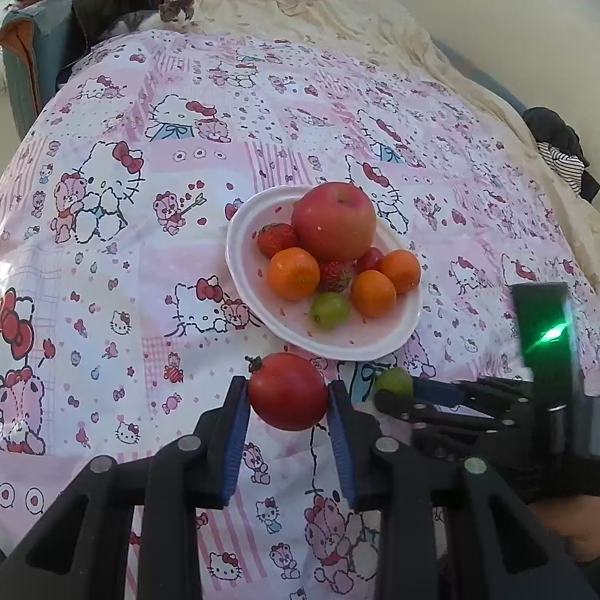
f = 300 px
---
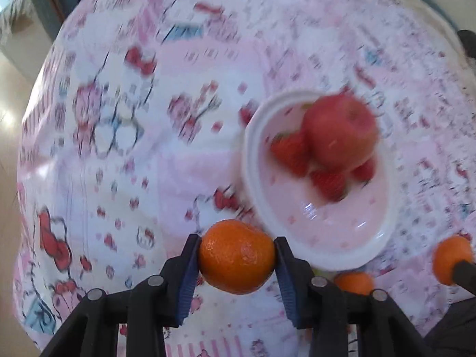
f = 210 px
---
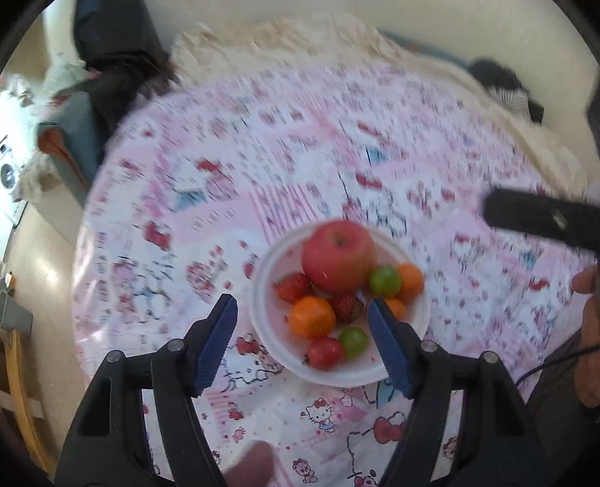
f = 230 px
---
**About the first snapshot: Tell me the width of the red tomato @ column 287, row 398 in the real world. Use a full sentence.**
From the image, the width of the red tomato @ column 287, row 398 is estimated at 3.1 centimetres.

